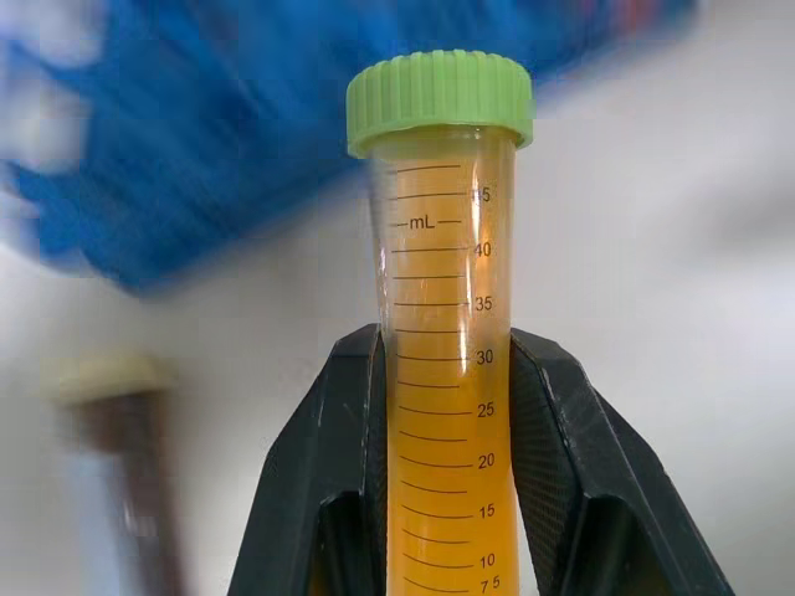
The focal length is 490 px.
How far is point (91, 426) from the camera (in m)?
0.16
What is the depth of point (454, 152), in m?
0.08
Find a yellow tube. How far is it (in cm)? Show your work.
Position in the image: (442, 189)
Endpoints: (388, 360), (508, 360)
Apparent size = 508 - 388 = 120 px
Physical size ≈ 2.1 cm
Depth = focal length * physical size / apparent size = 490 * 2.1 / 120 = 8.6 cm
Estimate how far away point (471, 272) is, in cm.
8.4
